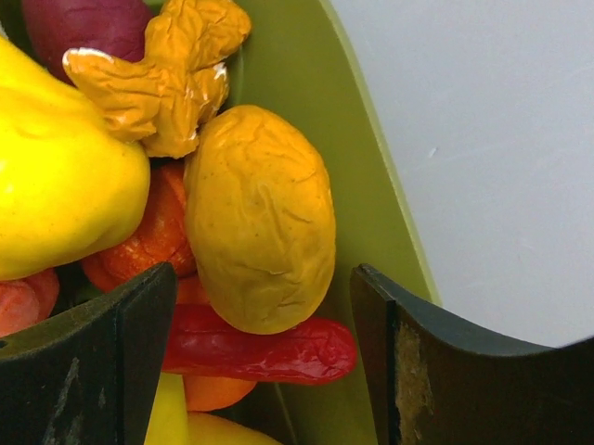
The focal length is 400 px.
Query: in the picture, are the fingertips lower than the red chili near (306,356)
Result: Nope.
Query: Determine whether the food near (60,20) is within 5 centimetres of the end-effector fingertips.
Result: Nope.
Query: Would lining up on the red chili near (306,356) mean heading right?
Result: Yep.
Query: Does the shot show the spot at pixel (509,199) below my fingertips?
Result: Nope.
